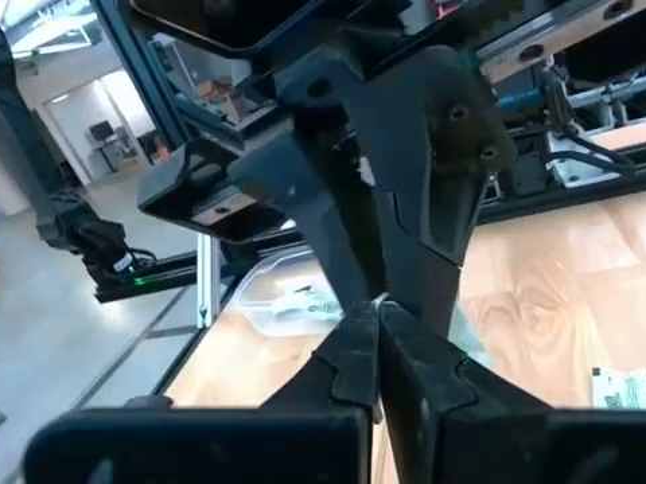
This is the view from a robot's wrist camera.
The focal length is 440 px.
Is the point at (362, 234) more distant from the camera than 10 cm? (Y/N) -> Y
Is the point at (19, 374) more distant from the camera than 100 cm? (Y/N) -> Y
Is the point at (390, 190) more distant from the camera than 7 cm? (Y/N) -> Y
